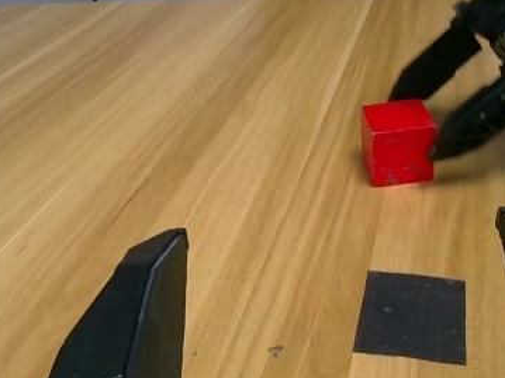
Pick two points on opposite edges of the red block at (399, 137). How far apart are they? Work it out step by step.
Physical size ≈ 5.3 cm
Edges: (396, 102), (403, 183)
Size in pixels = √((403 - 396)² + (183 - 102)²) = 81 px
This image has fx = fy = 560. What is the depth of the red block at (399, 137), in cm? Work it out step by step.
Distance from the camera = focal length × physical size / size in pixels = 560 × 5.3 / 81 = 36.6 cm
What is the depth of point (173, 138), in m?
0.438
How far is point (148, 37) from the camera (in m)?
0.650
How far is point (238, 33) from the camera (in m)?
0.627
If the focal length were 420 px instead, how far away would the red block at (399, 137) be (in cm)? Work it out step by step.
Distance from the camera = focal length × physical size / size in pixels = 420 × 5.3 / 81 = 27.5 cm
